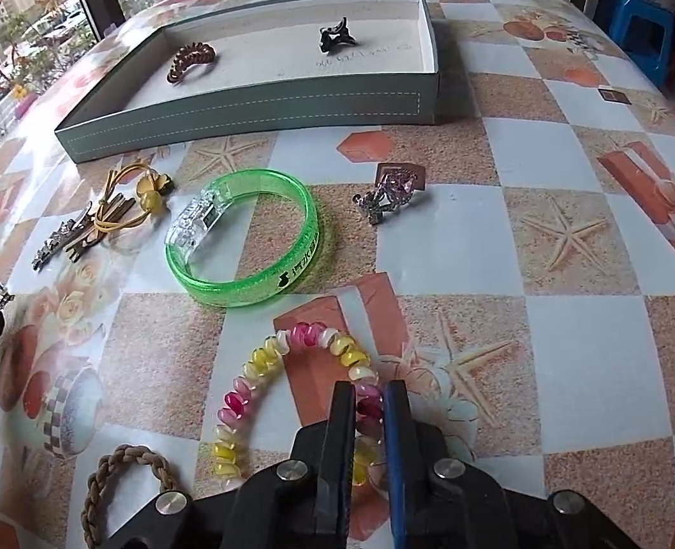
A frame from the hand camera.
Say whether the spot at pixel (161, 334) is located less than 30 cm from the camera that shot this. Yes.
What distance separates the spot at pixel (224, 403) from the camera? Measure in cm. 14 cm.
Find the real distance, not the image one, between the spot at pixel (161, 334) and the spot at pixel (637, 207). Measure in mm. 253 mm.
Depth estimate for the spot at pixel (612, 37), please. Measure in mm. 1077 mm.
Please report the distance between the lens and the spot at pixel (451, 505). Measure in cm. 6 cm.
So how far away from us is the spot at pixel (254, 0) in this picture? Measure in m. 0.46 m.
